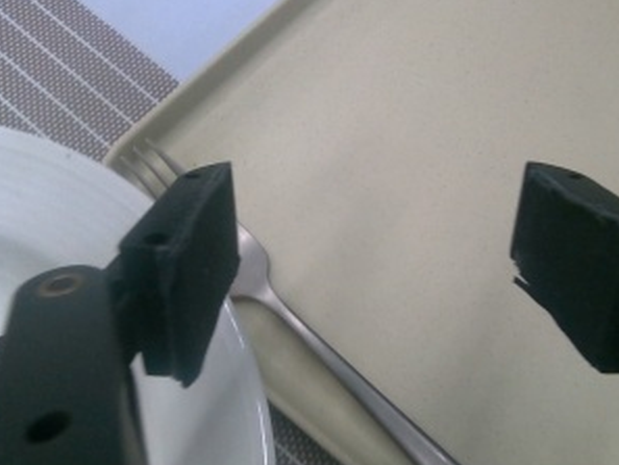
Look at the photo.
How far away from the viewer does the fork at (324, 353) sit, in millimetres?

around 151 mm

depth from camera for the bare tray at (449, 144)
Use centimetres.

around 17.8 cm

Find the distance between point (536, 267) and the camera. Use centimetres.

around 9.7 cm

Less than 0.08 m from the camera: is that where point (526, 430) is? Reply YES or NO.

NO

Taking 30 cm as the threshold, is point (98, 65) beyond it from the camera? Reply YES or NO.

NO

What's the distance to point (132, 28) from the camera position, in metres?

around 0.198 m

